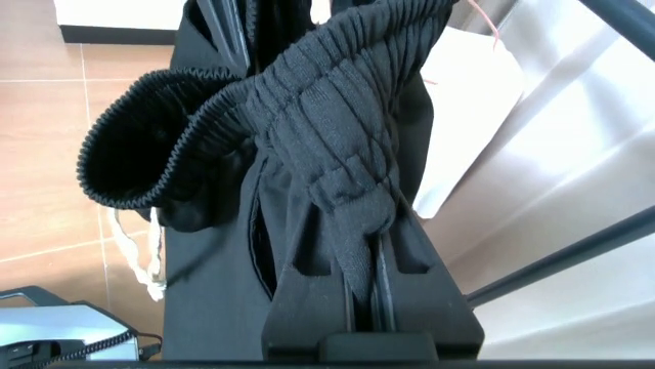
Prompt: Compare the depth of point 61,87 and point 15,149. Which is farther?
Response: point 61,87

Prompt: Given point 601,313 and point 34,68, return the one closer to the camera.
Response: point 601,313

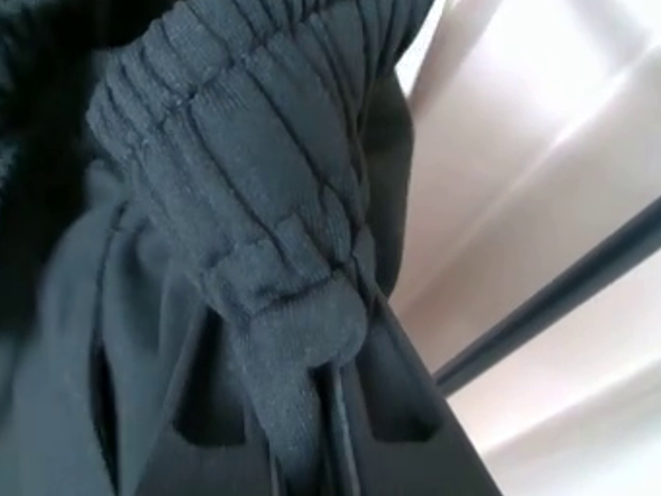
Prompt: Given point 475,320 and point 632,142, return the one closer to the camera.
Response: point 632,142

